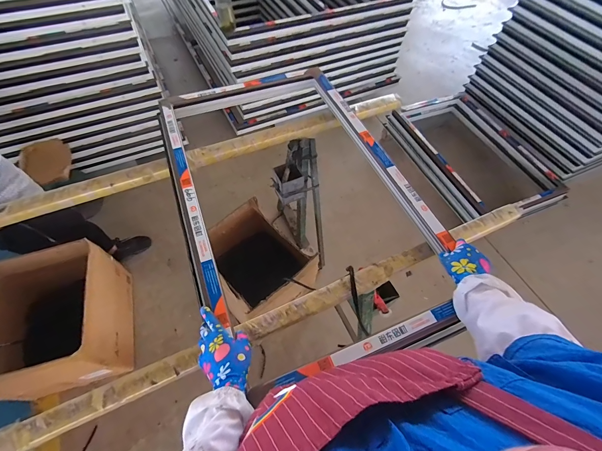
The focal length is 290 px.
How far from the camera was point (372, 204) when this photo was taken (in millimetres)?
1880

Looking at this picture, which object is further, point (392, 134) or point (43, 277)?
point (392, 134)

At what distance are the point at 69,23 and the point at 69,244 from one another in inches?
40.12

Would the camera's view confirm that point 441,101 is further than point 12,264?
Yes

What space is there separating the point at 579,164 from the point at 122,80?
292.4 cm

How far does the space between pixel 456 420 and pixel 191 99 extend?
1.073 m

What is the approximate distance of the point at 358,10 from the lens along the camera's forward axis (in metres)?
1.906

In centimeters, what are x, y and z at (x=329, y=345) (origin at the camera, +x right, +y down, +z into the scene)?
(13.5, 56.8, 137.4)

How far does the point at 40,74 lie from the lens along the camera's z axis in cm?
137.9

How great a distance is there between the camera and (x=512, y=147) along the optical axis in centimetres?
206.4

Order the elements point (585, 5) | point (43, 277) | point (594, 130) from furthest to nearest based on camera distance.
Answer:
1. point (594, 130)
2. point (585, 5)
3. point (43, 277)

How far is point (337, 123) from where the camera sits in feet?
3.329

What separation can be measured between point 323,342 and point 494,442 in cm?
126.7

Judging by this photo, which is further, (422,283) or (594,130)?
(594,130)

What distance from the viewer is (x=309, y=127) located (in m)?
1.024

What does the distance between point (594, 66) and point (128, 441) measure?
3139 mm

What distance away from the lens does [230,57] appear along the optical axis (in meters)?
1.809

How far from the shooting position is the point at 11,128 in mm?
1377

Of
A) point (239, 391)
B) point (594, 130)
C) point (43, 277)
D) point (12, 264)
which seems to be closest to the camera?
point (239, 391)

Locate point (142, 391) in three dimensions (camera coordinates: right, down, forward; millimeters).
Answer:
(-313, 328, 576)

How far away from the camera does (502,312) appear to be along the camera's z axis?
1.330ft

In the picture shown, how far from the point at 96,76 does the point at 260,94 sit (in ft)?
3.094

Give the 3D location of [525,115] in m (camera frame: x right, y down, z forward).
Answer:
(1.710, -0.837, 2.218)
